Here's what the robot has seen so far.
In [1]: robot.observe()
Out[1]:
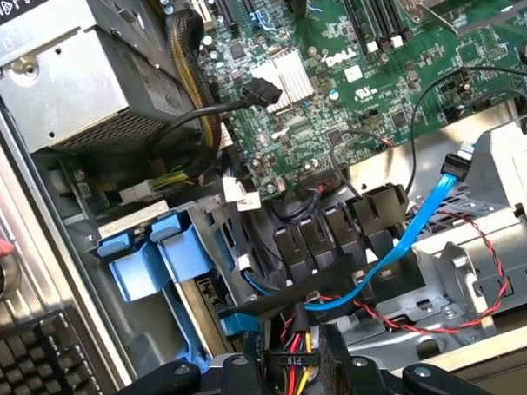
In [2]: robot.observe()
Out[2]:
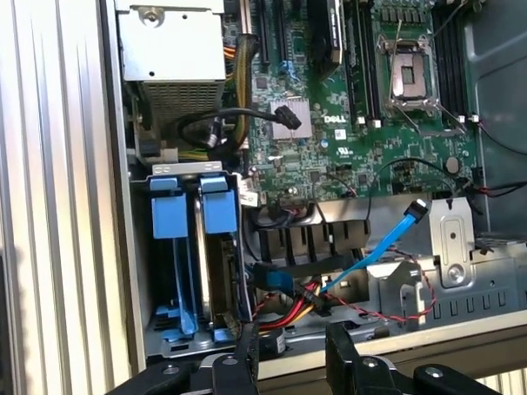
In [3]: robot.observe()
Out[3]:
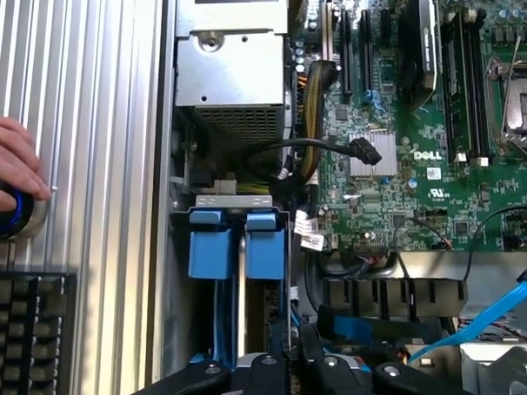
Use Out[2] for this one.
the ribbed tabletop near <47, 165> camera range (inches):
14
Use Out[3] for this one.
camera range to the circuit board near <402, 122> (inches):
13
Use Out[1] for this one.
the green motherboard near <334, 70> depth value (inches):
12
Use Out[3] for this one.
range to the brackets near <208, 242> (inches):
8
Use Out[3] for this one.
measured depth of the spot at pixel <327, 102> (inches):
14
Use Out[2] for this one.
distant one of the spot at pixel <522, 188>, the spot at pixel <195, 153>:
spot at pixel <522, 188>
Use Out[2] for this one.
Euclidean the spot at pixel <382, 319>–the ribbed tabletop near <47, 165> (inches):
14
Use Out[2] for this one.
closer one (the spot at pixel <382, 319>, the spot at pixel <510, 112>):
spot at pixel <382, 319>
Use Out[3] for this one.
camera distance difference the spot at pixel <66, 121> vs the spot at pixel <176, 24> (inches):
7
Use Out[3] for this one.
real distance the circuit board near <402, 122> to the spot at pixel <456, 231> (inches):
5
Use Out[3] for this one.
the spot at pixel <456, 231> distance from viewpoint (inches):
13
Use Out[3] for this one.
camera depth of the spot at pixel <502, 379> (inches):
8
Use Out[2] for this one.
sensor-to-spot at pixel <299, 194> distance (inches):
15
